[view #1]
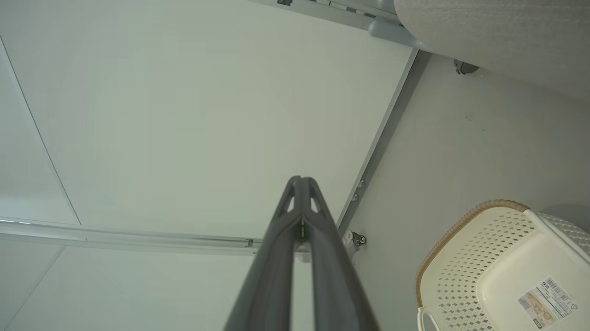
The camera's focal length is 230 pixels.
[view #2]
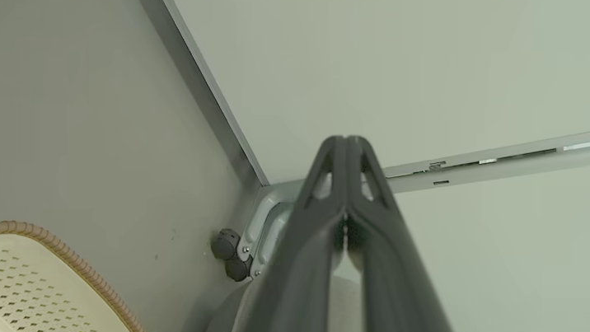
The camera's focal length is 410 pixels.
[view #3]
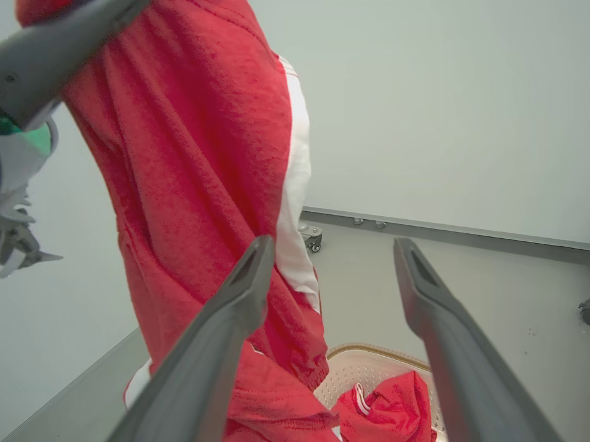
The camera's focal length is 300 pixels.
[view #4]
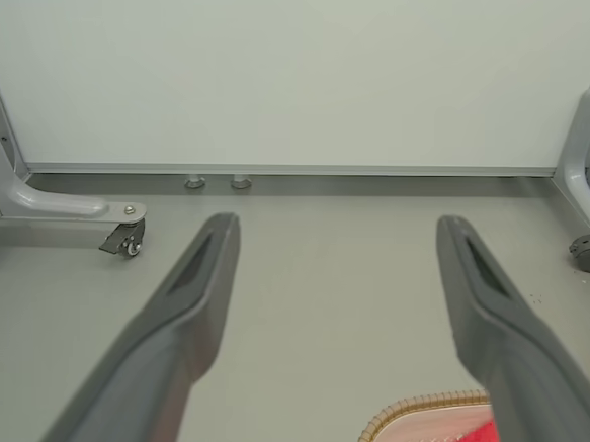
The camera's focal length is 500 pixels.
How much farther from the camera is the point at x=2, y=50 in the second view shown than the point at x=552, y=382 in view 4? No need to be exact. 463 mm
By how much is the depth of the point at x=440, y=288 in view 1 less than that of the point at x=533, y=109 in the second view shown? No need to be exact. 292 mm
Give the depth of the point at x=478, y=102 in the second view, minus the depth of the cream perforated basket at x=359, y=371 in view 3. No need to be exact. 241 mm
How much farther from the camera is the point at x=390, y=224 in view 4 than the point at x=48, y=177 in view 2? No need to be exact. 284 mm
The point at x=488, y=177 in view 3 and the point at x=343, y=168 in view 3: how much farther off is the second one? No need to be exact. 228 mm
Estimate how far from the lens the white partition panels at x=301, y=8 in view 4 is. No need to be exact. 696 mm
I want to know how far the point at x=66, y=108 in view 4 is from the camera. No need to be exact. 790 mm
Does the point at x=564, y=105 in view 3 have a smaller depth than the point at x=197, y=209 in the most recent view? yes
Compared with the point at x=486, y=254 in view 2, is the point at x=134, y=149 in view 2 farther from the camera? no
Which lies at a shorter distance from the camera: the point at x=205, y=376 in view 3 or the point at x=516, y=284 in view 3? the point at x=205, y=376 in view 3
